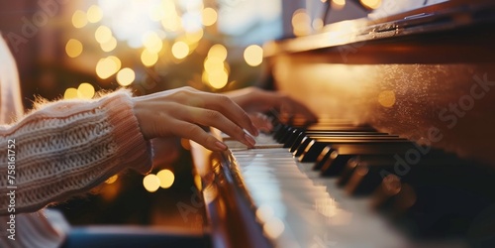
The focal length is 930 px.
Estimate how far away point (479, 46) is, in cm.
67.0
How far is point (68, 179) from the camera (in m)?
0.78
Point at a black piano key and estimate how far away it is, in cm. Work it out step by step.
Location: (398, 168)
Edge pixels: (348, 180), (464, 161)
Apparent span = sqrt((464 - 348)**2 + (180 - 161)**2) = 118 px
Real span ~ 8.5 cm
Distance from the camera = focal length * real span / apparent span = 930 * 8.5 / 118 = 67.0 cm
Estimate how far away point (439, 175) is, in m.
0.66
